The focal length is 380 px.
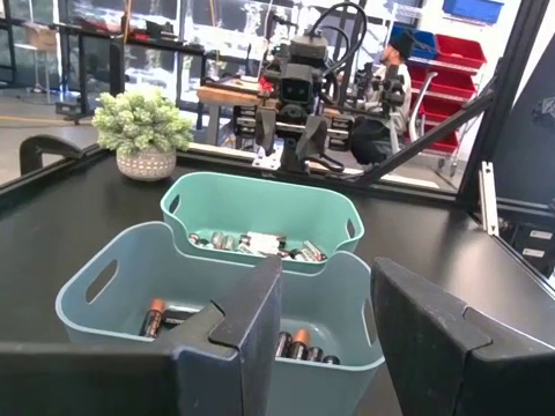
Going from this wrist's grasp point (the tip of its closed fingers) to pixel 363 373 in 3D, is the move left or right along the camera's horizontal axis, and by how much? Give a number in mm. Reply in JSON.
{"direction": "right", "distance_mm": 39}

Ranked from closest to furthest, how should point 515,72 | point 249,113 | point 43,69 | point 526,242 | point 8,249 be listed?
1. point 8,249
2. point 249,113
3. point 515,72
4. point 526,242
5. point 43,69

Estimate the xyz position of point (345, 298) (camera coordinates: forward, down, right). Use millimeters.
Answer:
(362, 89, 66)

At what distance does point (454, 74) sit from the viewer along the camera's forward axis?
9.788 feet

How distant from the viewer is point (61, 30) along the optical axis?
3502mm

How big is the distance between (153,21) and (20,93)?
6.304 ft

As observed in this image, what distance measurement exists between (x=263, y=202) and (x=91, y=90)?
12.290 ft

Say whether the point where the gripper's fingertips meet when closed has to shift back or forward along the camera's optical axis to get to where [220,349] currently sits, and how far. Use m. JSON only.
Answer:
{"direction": "back", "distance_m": 0.052}

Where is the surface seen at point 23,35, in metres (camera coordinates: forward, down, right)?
(3.756, -1.693, -2.484)

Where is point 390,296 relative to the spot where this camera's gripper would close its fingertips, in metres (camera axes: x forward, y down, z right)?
(-0.021, 0.001, 0.012)

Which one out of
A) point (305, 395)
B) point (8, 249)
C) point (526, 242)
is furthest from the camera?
point (526, 242)

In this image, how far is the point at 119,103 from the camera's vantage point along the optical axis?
2.118ft

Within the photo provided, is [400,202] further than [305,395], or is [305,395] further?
[400,202]

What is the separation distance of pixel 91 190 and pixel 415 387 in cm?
66.3

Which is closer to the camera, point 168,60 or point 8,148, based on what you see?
point 8,148

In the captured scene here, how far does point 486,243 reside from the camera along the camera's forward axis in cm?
68.8

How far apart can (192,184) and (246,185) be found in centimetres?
7.5

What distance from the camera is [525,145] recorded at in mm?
923

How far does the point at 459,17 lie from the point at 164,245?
3.450m

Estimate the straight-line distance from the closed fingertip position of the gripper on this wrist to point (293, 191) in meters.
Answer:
0.427

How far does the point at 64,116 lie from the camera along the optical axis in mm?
3657

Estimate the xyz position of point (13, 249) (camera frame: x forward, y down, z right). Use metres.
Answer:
(0.463, 0.050, -0.320)

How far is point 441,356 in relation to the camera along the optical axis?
65mm

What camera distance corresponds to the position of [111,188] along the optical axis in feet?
2.164

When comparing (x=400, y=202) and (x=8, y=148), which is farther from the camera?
(x=8, y=148)

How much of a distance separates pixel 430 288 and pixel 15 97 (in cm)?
487.8

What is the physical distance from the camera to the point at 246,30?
315.8cm
